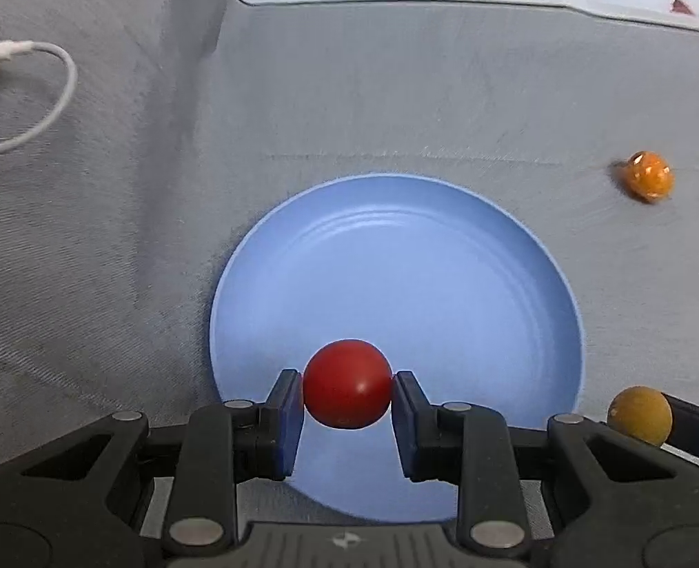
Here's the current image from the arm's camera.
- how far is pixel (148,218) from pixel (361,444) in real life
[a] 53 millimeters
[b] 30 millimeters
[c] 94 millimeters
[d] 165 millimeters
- d
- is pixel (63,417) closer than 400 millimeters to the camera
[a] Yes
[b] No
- a
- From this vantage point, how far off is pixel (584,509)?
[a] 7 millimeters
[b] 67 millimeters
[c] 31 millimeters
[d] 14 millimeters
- b
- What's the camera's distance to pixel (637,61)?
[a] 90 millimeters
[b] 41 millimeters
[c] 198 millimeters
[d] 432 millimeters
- d
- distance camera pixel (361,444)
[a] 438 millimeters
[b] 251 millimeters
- b
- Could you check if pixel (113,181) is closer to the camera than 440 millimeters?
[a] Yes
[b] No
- a
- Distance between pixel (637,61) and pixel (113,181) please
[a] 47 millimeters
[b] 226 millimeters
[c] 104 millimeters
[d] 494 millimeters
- d
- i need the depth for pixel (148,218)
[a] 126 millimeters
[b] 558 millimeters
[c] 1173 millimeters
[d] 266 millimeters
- d
